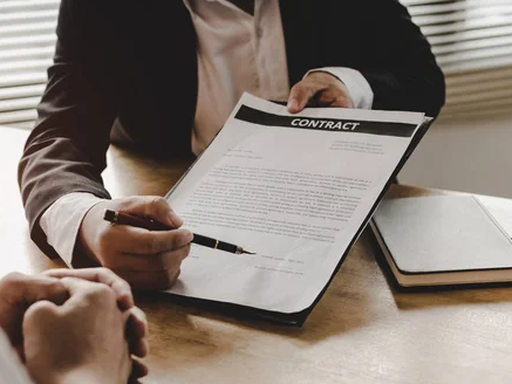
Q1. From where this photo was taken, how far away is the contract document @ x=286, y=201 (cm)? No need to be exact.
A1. 111 centimetres

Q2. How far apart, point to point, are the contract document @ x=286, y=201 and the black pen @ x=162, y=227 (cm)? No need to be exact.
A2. 14 centimetres

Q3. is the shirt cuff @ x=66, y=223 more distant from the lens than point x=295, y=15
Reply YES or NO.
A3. NO

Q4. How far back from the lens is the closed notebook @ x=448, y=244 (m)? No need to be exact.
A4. 1.08 metres

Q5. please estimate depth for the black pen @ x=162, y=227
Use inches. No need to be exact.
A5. 41 inches

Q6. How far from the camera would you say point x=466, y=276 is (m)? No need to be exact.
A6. 1.04 metres

